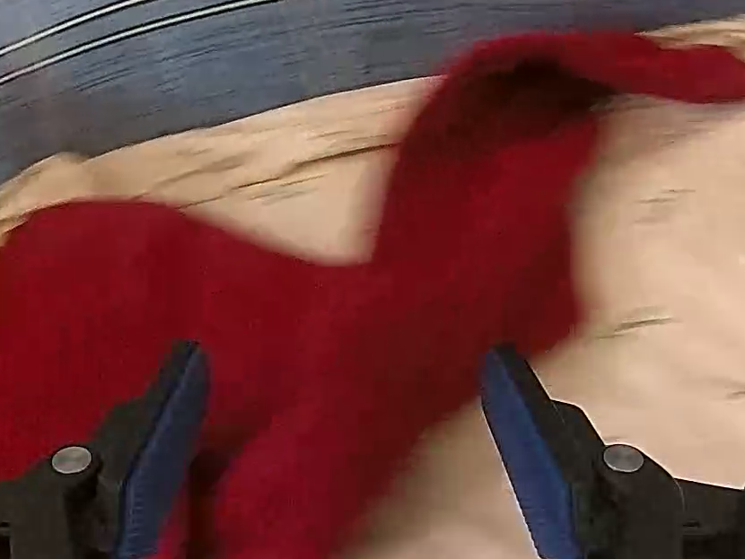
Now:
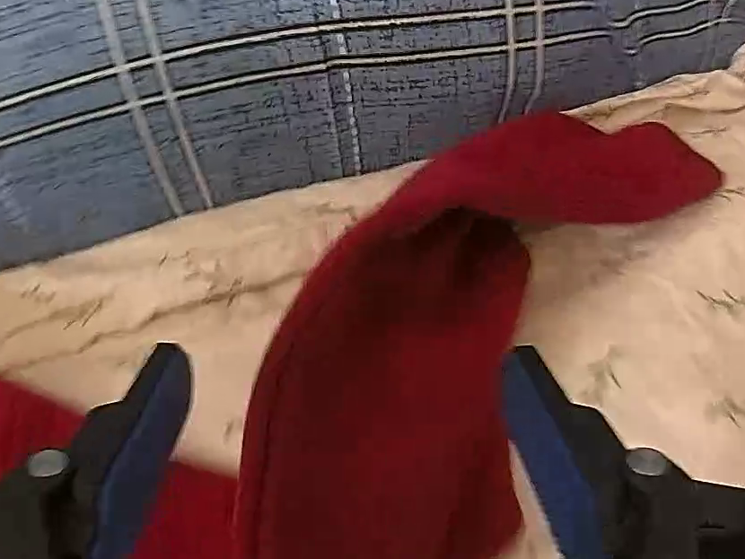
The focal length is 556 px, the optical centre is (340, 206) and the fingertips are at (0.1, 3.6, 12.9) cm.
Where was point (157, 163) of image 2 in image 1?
[304, 44]
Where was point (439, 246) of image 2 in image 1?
[516, 103]
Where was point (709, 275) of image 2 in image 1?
out of view
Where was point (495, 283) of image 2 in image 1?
[565, 139]
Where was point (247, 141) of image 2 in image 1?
[378, 30]
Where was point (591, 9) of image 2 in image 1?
out of view
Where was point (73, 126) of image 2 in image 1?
[234, 9]
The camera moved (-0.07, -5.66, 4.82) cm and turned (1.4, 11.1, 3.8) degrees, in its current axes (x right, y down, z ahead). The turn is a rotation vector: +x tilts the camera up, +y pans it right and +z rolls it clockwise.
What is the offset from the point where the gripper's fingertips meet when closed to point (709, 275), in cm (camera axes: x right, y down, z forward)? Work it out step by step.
Match in image 1: out of view, so can't triangulate
Estimated depth ~ 18.5 cm
Right of the camera ~ 14.8 cm
Down from the camera ~ 2.7 cm
From the fingertips = (right, down, depth) - fingertips = (14.8, 2.7, 18.5) - (0.1, 3.6, 12.9) = (14.7, -0.9, 5.6) cm
If I closed now, would that point be between the fingertips? no
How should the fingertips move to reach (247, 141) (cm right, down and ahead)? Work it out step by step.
Match in image 1: (378, 30)
Lens distortion: too large to triangulate
Estimated depth ~ 23.2 cm
Right of the camera = (x - centre x) * depth / focal length = (247 - 340) * 23.2 / 556 = -3.9 cm
Down from the camera = (y - centre y) * depth / focal length = (141 - 206) * 23.2 / 556 = -2.7 cm
From the fingertips = (right, down, depth) - fingertips = (-3.9, -2.7, 23.2) - (0.1, 3.6, 12.9) = (-4.0, -6.3, 10.3) cm
If I closed now, would that point be between the fingertips? no
